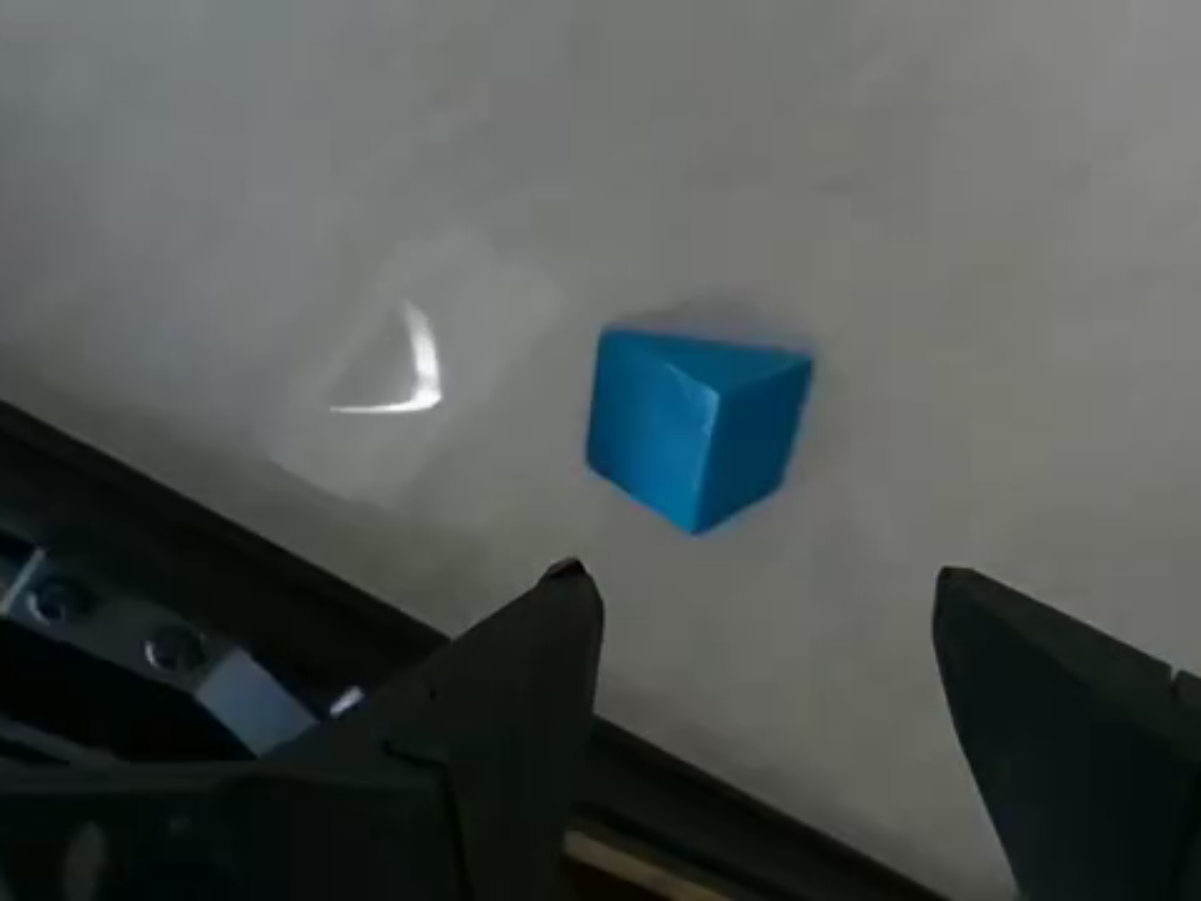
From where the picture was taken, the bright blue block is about 6 inches away.
